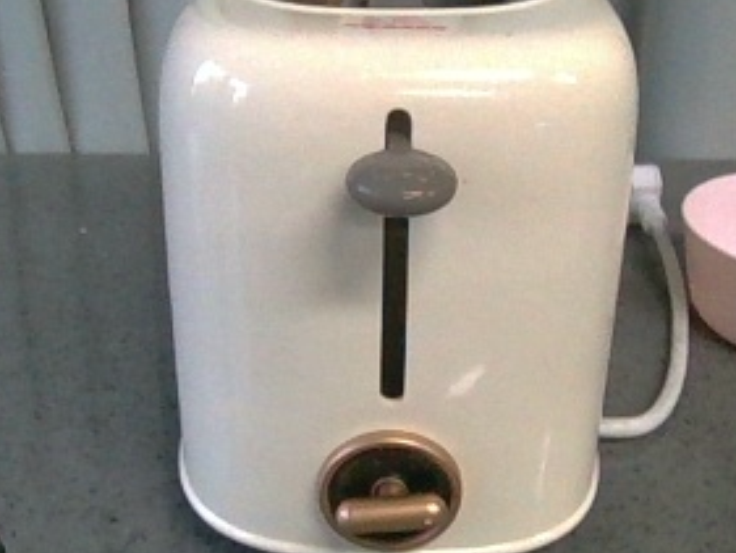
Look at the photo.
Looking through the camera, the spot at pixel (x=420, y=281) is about 25.4 cm away.
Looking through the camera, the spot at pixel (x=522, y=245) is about 25.4 cm away.
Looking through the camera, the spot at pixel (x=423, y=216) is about 24.7 cm away.
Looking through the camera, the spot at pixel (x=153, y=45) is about 60.7 cm away.
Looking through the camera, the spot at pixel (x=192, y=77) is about 25.1 cm away.
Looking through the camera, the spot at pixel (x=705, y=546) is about 32.5 cm away.
